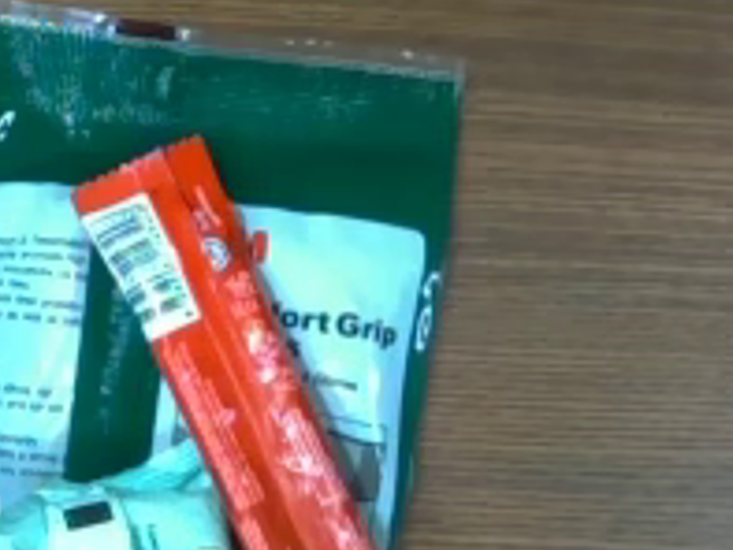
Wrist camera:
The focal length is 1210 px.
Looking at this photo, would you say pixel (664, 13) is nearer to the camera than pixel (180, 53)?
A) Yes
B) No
B
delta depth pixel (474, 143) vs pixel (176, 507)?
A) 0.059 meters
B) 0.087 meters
A
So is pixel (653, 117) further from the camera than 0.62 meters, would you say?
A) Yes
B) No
B
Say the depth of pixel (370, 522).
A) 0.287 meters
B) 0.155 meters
A
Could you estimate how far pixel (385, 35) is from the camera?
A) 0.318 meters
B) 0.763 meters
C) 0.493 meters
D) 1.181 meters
A
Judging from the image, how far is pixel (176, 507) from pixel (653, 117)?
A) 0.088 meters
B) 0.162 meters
B
